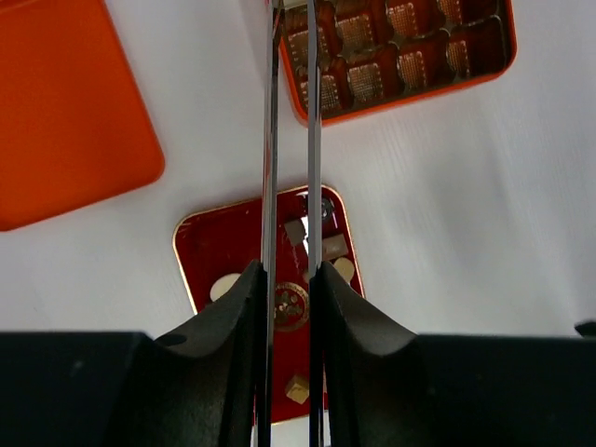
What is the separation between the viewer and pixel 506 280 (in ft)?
1.26

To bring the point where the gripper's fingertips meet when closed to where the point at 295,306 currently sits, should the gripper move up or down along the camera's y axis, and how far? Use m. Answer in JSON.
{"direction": "down", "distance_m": 0.066}

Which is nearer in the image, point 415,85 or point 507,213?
point 415,85

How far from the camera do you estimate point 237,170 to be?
352mm

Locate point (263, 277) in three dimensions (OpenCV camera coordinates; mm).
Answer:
(-13, 18, 128)

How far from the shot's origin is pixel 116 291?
0.37 m

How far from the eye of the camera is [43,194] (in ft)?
1.14

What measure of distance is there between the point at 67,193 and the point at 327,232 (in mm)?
254

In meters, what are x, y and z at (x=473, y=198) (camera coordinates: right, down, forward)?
(0.175, -0.027, 0.366)

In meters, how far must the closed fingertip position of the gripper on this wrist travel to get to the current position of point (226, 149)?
0.23

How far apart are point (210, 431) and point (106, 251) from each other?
0.35 metres

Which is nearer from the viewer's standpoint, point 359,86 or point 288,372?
point 359,86

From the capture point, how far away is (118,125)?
33.8 cm

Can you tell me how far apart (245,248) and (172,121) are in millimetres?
139

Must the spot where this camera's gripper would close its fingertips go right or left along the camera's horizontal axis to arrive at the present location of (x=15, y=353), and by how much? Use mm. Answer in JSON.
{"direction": "left", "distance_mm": 23}

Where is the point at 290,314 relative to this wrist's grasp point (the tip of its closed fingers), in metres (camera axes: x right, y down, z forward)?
(-0.006, 0.074, 0.231)

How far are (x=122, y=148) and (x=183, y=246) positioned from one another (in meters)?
0.11

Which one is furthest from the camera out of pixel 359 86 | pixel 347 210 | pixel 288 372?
pixel 288 372

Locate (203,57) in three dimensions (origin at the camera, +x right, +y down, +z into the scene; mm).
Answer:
(-87, -154, 332)

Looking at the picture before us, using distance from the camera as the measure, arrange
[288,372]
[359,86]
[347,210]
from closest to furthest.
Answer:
[359,86] → [347,210] → [288,372]

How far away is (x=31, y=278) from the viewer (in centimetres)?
36.6

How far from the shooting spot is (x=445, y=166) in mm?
358

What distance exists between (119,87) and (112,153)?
6.1 centimetres

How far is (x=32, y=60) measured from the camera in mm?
325

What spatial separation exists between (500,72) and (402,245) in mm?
174

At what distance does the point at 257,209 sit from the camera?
1.175ft

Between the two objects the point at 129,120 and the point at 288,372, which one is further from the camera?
the point at 288,372
